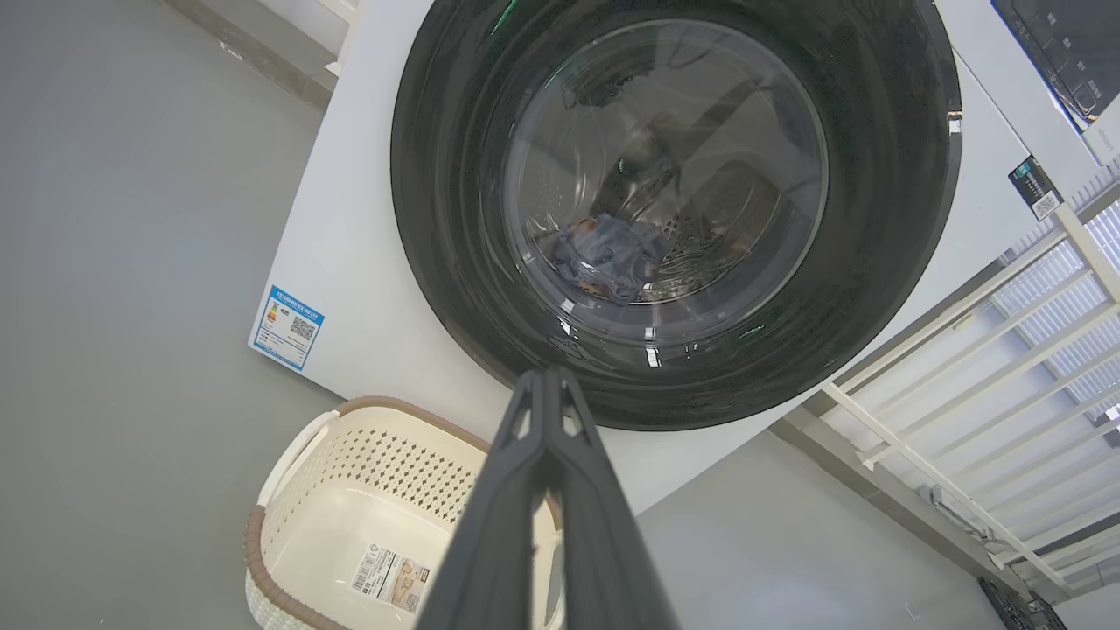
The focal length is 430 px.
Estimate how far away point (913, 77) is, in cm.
27.9
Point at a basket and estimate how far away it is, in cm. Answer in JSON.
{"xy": [371, 479], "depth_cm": 49.7}
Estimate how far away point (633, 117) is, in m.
0.369
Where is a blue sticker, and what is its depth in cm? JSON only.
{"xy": [290, 325], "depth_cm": 49.8}
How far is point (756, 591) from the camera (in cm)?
77.8
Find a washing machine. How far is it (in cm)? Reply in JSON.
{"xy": [662, 193], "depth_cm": 40.4}
